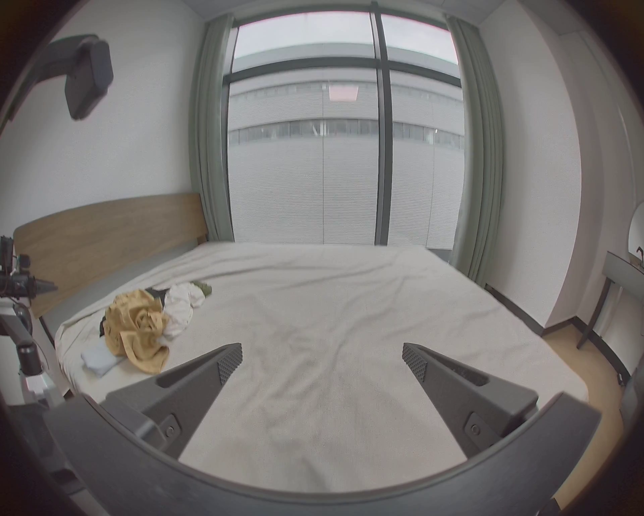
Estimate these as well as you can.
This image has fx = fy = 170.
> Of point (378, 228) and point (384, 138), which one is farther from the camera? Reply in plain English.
Comparing point (378, 228) and point (384, 138), the more distant object is point (378, 228).
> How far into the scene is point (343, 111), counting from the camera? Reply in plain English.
The camera sees point (343, 111) at a depth of 1194 mm.
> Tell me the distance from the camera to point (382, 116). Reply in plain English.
Seen from the camera, point (382, 116) lies at a depth of 1116 mm.
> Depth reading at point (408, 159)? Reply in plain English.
Point (408, 159) lies at roughly 1214 mm from the camera.
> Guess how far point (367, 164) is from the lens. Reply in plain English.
Judging by eye, point (367, 164) is 1346 mm from the camera.
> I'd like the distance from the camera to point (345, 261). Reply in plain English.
Point (345, 261) sits 1012 mm from the camera.
